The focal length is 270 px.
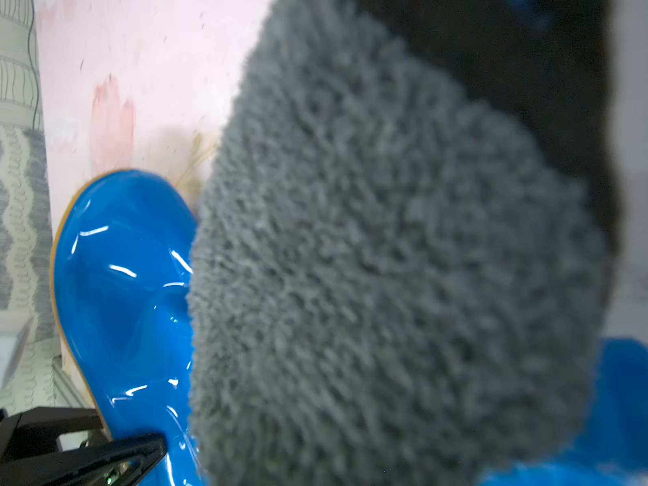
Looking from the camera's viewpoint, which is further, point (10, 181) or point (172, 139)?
point (10, 181)

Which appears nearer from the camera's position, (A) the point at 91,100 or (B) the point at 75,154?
(A) the point at 91,100

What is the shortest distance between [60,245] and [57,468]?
0.119 m

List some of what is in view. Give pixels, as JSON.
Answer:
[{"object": "dark grey cloth", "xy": [382, 273]}]

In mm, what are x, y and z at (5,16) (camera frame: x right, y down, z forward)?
(-474, -315, 364)

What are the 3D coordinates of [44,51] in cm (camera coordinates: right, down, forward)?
(-41.2, -26.3, 36.5)

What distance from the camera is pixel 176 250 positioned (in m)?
0.172

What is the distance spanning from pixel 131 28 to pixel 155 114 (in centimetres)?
8.8

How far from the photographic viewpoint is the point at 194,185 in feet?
0.687

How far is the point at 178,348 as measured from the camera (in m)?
0.179

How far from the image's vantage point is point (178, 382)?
7.23 inches

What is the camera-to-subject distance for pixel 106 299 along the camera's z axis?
0.540 feet

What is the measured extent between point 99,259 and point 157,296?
40mm

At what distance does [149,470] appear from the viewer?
18.0 cm

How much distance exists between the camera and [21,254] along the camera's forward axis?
1.383 feet

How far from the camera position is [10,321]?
0.137 meters

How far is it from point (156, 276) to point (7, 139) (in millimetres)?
474
